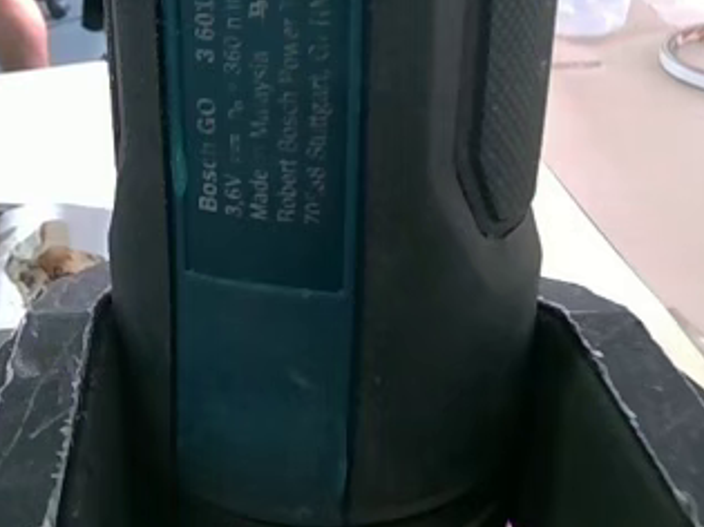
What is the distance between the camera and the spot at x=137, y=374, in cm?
I'd say 7.5 cm.
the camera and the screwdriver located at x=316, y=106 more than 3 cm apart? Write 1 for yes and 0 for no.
1
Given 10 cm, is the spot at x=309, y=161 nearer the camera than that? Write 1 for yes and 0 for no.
1
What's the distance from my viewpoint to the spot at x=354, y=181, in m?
That's 0.062 m.
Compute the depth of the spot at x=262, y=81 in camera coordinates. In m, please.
0.061 m, roughly.
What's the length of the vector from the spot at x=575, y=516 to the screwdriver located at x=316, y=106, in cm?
~4.0 cm
